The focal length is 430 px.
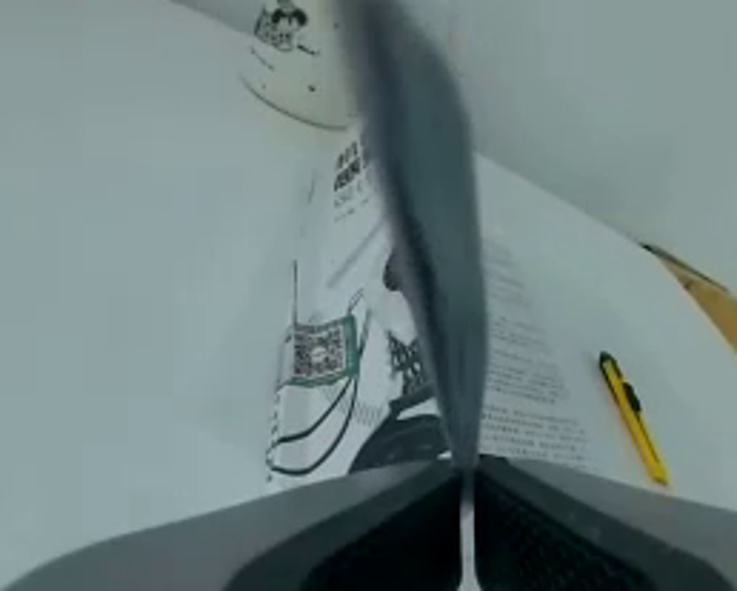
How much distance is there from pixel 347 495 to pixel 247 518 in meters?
0.022

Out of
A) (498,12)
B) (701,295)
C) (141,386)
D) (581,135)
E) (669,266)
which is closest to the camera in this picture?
(141,386)

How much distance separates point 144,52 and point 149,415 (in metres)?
0.296

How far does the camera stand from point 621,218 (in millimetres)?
835

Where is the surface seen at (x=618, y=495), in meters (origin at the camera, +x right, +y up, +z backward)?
(0.053, -0.046, -0.082)

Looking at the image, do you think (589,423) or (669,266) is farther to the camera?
(669,266)

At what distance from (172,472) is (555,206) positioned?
55.6 cm

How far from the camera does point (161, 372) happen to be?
15.4cm

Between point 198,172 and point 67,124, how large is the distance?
0.256 feet

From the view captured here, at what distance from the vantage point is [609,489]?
0.085 meters

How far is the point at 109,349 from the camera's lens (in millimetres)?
150

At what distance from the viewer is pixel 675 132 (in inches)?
27.02

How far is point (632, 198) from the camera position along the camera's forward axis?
796 millimetres

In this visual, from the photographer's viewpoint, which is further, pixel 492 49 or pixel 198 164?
pixel 492 49

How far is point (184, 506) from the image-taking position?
0.418ft

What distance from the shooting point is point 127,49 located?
0.956 feet

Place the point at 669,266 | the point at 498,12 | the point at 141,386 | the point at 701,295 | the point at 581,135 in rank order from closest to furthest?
the point at 141,386 → the point at 498,12 → the point at 581,135 → the point at 669,266 → the point at 701,295

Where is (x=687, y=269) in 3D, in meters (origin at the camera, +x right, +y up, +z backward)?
(0.866, 0.057, -0.978)

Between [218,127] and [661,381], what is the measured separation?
41.8 cm

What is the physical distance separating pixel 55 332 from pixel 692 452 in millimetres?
399

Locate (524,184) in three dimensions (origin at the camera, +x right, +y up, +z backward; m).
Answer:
(0.214, 0.155, -0.558)

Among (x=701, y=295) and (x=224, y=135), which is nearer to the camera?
(x=224, y=135)

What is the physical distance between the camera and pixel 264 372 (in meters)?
0.174
